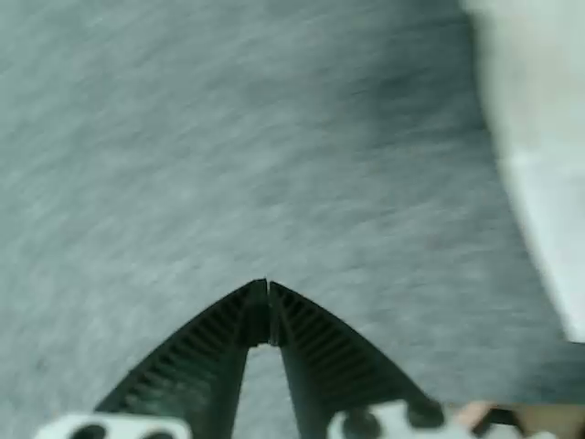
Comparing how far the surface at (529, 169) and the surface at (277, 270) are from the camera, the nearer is the surface at (529, 169).
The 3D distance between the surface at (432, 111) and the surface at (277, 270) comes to 11.8 cm.
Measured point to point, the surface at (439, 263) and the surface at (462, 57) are 10.4 cm apart.
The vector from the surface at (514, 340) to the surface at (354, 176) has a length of 12.4 cm.
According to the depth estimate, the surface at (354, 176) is 21.7 cm from the camera.
